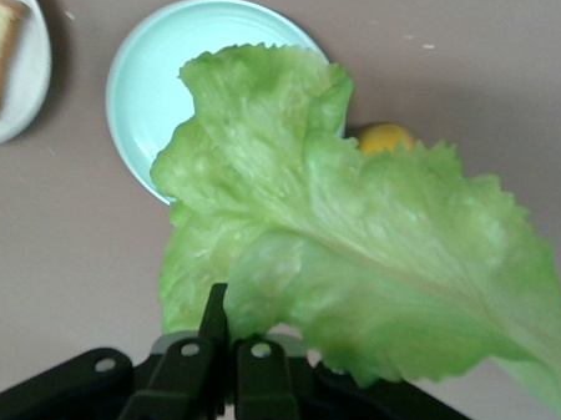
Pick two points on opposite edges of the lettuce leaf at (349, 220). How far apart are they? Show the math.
Actual span ≈ 11.1 cm
Endpoints: (154, 167), (558, 278)
Span in the image = √((558 - 154)² + (278 - 167)²) = 419 px
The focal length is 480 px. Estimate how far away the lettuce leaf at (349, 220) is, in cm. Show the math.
Distance from the camera = focal length × actual span / span in the image = 480 × 11.1 / 419 = 12.7 cm
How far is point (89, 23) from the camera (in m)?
0.417
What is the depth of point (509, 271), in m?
0.117
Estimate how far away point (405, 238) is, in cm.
12.0
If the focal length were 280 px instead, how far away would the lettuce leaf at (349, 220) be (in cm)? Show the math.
Distance from the camera = focal length × actual span / span in the image = 280 × 11.1 / 419 = 7.4 cm
